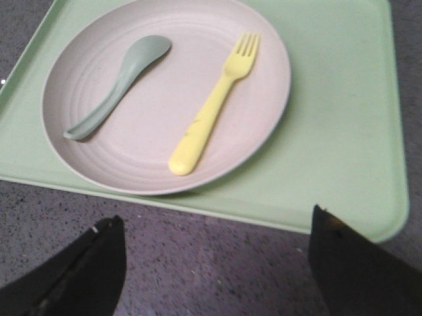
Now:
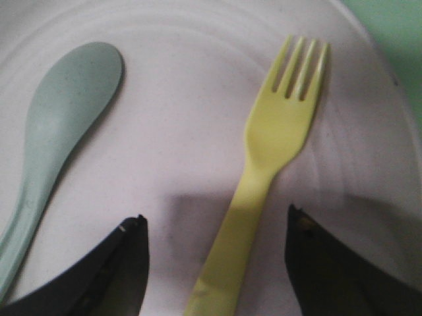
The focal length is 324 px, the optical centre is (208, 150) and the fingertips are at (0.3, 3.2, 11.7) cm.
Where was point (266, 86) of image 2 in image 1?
[233, 51]
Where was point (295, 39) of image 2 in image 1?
[247, 33]
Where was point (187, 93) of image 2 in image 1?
[199, 56]
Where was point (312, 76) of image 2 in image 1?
[253, 47]
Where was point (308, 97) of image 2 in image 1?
[251, 55]
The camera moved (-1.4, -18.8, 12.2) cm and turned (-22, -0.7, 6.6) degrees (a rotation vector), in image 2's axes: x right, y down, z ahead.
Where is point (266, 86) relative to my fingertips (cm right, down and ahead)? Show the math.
In image 1: (233, 51)
Lens distortion: small
Without the rotation = (233, 51) rotated by (22, 0.7, -6.6) degrees = (221, -116)
Shift in y = -116 - 86 = -202 px
Pixels from centre = -116 - 150 = -266 px
Depth = (focal length * move down - pixels from centre * move ahead) / shift = (324 * (-18.8) - (-266) * 12.2) / (-202) = (-6091.2 - (-3245.2)) / (-202) = -2846 / (-202) = 14.1 cm
Right of the camera = (x - centre x) * depth / focal length = (266 - 208) * 14.1 / 324 = 2.5 cm
Down from the camera = (y - centre y) * depth / focal length = (86 - 150) * 14.1 / 324 = -2.8 cm
Offset = (right, down, depth) - fingertips = (2.5, -2.8, 14.1) - (0.3, 3.2, 11.7) = (2.2, -6.0, 2.4) cm
Would closing now pinch that exact spot? no
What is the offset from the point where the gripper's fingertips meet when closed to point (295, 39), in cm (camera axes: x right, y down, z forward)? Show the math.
In image 1: (247, 33)
Lens distortion: small
Without the rotation = (247, 33) rotated by (22, 0.7, -6.6) degrees = (236, -146)
Shift in y = -146 - 39 = -185 px
Pixels from centre = -146 - 150 = -296 px
Depth = (focal length * move down - pixels from centre * move ahead) / shift = (324 * (-18.8) - (-296) * 12.2) / (-185) = (-6091.2 - (-3611.2)) / (-185) = -2480 / (-185) = 13.4 cm
Right of the camera = (x - centre x) * depth / focal length = (295 - 208) * 13.4 / 324 = 3.6 cm
Down from the camera = (y - centre y) * depth / focal length = (39 - 150) * 13.4 / 324 = -4.6 cm
Offset = (right, down, depth) - fingertips = (3.6, -4.6, 13.4) - (0.3, 3.2, 11.7) = (3.3, -7.8, 1.7) cm
Would closing now pinch that exact spot? no
